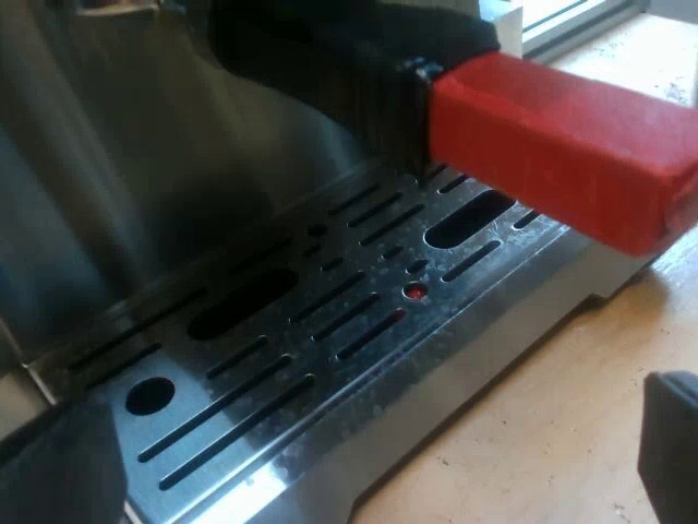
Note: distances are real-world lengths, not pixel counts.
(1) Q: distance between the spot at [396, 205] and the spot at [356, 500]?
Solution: Roughly 14.0 centimetres.
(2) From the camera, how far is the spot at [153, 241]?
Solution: Maybe 29.1 centimetres.
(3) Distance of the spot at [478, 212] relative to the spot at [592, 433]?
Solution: It's about 11.2 centimetres.
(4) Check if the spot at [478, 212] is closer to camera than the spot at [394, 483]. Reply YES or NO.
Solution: NO
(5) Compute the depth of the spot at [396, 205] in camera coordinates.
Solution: The spot at [396, 205] sits about 32.7 centimetres away.
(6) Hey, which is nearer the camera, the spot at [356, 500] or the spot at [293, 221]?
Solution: The spot at [356, 500].
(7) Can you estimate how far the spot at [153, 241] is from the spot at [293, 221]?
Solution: Estimated: 7.2 centimetres.
